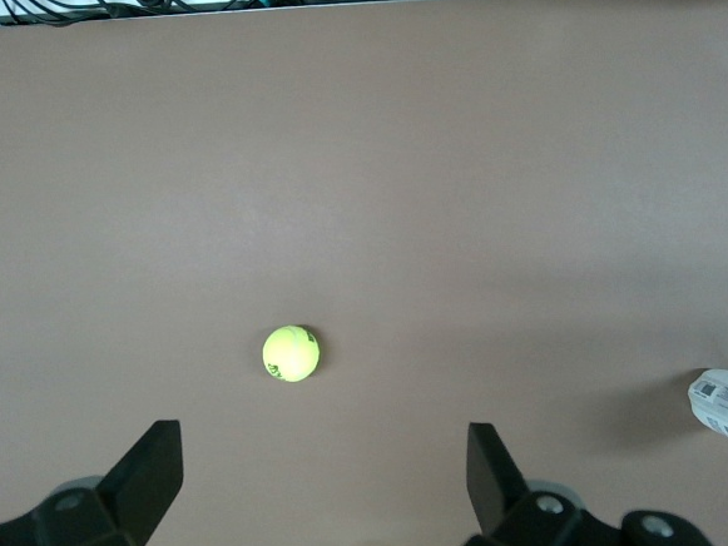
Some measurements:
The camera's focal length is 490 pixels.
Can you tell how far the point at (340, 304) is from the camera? 0.624 meters
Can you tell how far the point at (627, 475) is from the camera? 0.616 meters
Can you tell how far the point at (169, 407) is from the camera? 0.645 meters
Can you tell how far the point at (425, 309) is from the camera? 0.618 meters
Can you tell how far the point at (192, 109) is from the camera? 0.621 meters
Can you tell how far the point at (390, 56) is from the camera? 0.603 meters
